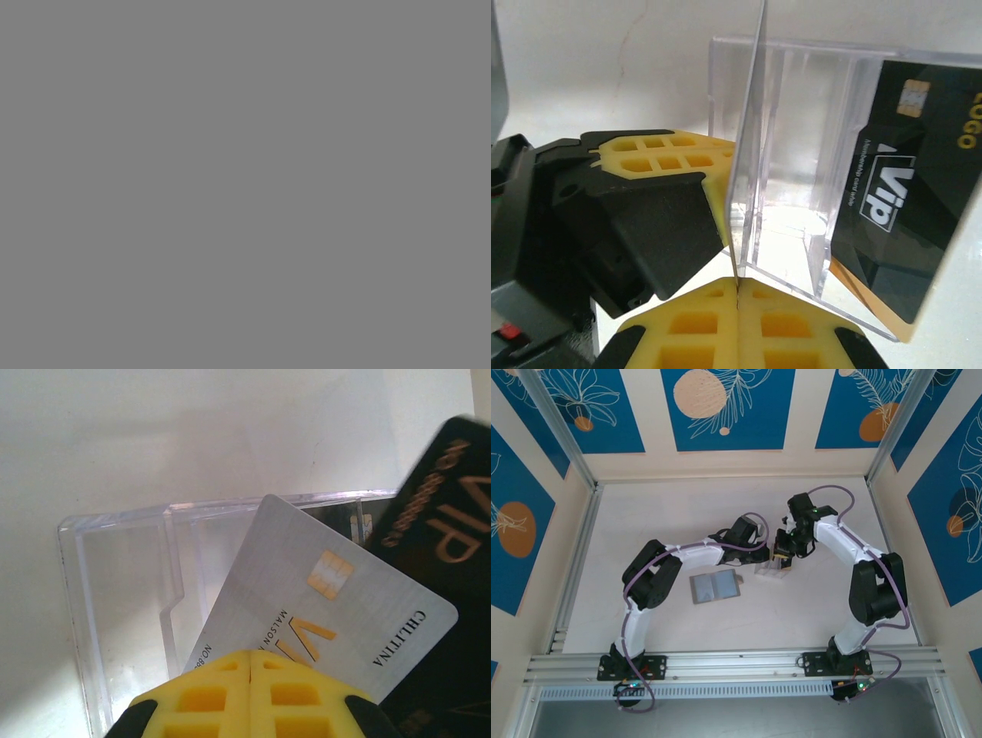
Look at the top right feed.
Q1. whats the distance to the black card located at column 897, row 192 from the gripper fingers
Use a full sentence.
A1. The separation between the fingertips and the black card located at column 897, row 192 measures 66 mm.

